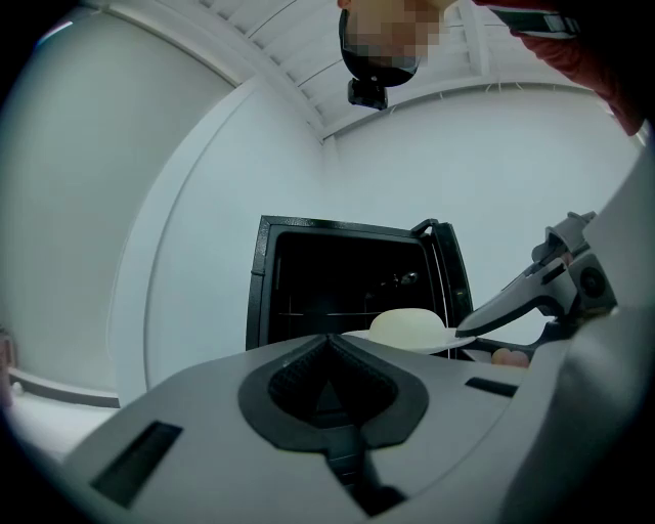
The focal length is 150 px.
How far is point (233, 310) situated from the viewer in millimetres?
508

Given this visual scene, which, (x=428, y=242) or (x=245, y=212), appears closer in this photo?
(x=428, y=242)

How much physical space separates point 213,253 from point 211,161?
0.39 m

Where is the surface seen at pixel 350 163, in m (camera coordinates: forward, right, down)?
(1.411, 0.247, -0.988)

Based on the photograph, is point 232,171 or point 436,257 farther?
point 232,171

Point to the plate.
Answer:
[449,341]

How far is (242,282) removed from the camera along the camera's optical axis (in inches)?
22.14

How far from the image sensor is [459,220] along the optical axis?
0.80 meters

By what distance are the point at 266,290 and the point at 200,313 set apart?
376 mm

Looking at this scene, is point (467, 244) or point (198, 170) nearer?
point (198, 170)

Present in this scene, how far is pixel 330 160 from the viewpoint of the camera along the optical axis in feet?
4.75

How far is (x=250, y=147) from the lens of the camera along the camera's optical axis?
65.9cm

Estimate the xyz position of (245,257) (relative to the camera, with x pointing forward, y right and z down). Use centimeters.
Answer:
(59.2, -33.3, -1.2)

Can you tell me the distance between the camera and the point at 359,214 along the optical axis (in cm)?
120.1

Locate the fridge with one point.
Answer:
(353, 281)

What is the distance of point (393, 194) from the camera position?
1088 mm

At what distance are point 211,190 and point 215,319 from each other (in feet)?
1.59

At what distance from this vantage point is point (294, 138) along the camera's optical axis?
1.00 m

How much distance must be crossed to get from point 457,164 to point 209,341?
177.0 centimetres
